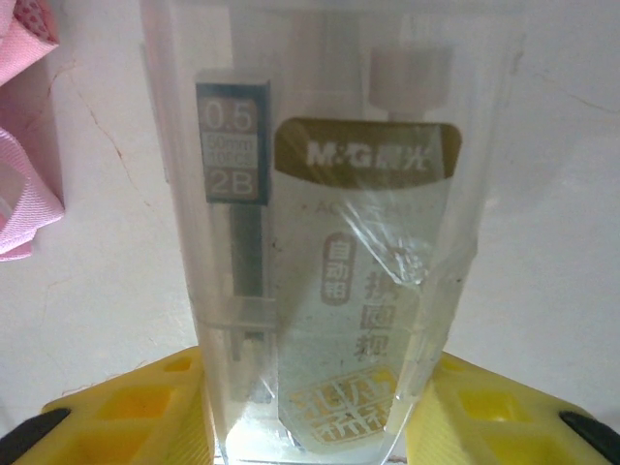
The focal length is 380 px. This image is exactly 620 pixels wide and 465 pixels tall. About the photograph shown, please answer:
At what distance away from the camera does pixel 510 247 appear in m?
0.128

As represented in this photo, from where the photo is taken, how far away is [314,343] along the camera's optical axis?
0.223ft

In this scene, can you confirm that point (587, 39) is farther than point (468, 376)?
Yes

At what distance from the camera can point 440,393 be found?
70 mm

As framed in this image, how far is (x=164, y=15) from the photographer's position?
0.394 feet

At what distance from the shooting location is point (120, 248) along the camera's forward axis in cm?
17.7

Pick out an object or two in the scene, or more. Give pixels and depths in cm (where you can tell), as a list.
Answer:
- desk [562,194]: 11.7 cm
- clear pack [329,242]

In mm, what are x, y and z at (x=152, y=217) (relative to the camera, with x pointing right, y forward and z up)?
(-67, 163, 6)

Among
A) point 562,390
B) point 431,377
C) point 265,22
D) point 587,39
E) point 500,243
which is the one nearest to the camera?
point 265,22

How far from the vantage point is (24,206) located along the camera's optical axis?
0.525ft

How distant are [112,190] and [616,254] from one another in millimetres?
188

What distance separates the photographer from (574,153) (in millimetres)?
110

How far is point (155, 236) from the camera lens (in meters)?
0.168

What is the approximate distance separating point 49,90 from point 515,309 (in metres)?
0.195

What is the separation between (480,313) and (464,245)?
0.033m

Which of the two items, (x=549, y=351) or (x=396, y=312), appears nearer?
(x=396, y=312)

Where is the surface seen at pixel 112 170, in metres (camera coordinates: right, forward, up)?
(-0.081, 0.156, 0.025)

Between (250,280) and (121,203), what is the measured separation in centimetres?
12.3
